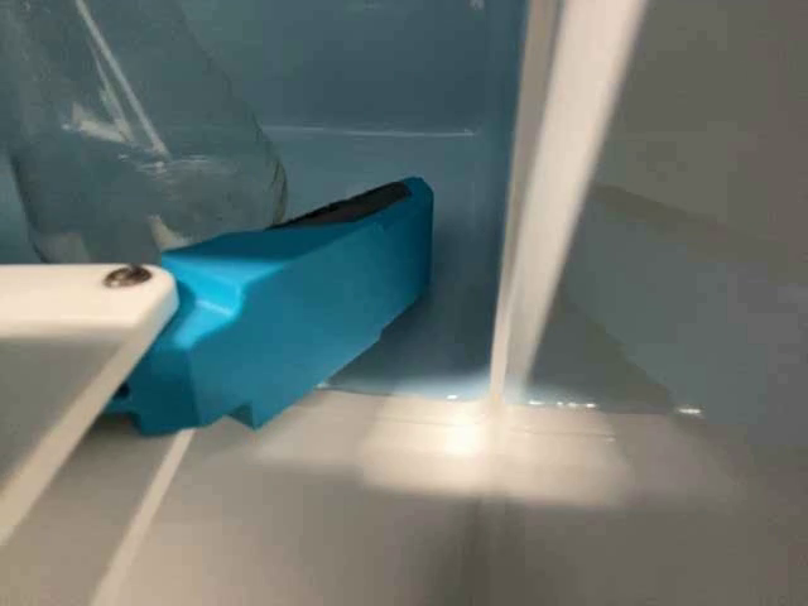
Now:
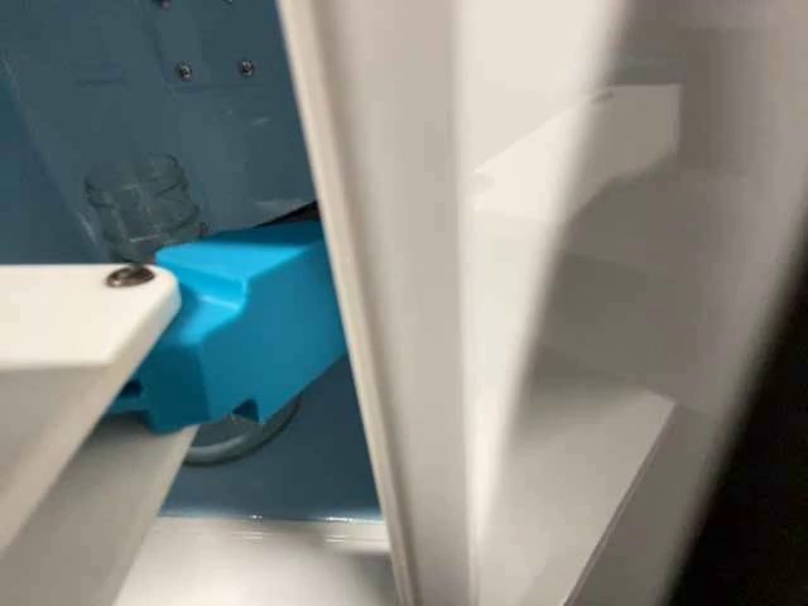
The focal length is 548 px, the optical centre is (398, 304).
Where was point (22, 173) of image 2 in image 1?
out of view
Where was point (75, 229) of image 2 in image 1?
out of view
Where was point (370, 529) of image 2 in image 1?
[378, 401]
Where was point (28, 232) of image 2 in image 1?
out of view
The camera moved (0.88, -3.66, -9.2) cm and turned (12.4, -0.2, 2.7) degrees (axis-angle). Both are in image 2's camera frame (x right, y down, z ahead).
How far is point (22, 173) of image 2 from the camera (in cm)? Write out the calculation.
In image 1: out of view, so can't triangulate
Estimated depth: about 27.8 cm
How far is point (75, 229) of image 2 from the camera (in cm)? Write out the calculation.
In image 1: out of view, so can't triangulate
Estimated depth: about 31.0 cm
